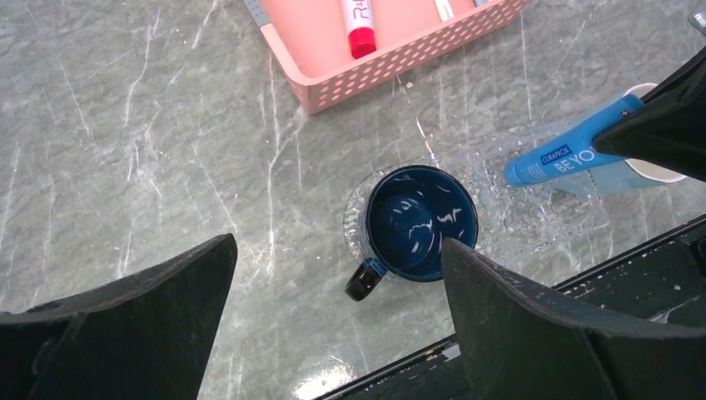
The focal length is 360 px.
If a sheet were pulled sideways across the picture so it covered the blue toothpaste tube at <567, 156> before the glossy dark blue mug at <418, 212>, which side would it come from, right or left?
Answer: Right.
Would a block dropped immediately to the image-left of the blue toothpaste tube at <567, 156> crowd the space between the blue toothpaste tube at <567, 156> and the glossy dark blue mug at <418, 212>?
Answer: Yes.
